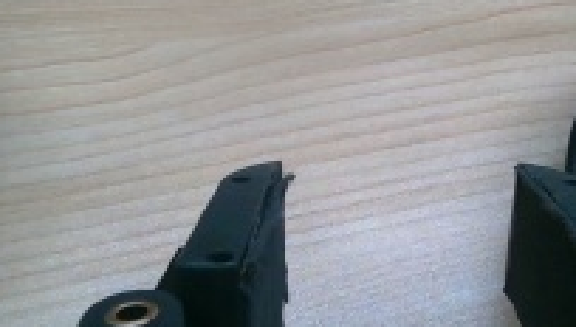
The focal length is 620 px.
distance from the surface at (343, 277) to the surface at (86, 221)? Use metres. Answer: Straight line: 0.059 m.
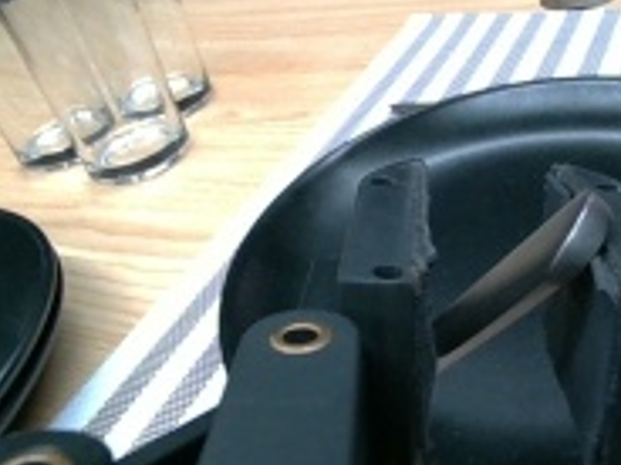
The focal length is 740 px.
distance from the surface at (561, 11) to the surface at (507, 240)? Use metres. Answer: Straight line: 0.235 m.
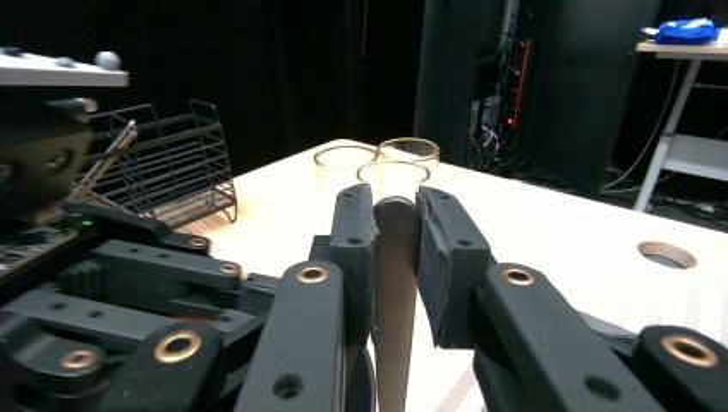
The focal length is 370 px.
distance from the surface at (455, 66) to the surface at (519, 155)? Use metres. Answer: Straight line: 0.762 m.
